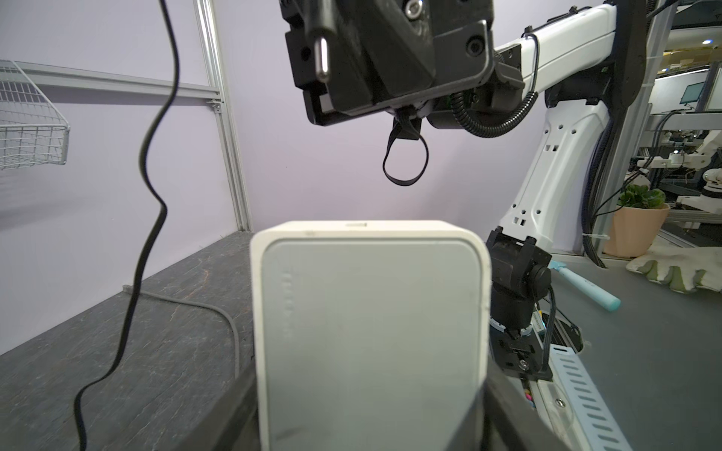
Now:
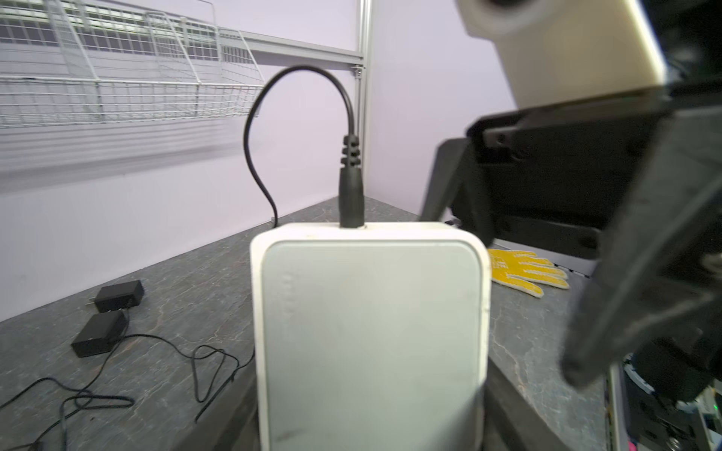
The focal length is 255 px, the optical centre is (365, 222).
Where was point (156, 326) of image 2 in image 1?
out of view
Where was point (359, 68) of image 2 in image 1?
[216, 102]
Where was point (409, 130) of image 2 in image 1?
[283, 158]
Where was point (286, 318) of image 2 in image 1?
moved
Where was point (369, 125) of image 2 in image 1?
[241, 159]
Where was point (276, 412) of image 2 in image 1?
moved
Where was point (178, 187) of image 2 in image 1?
out of view
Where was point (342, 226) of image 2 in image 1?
moved
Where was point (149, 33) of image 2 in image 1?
out of view
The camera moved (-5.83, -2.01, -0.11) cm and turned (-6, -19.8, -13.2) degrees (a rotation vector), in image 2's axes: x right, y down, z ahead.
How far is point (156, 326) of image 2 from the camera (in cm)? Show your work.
Same point in image 1: out of view, so can't triangulate
Depth by eye ~ 38.0 cm
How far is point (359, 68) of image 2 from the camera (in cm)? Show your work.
Same point in image 1: (216, 102)
Lens distortion: small, but non-square pixels can throw off triangulation
Depth by eye ~ 80.0 cm
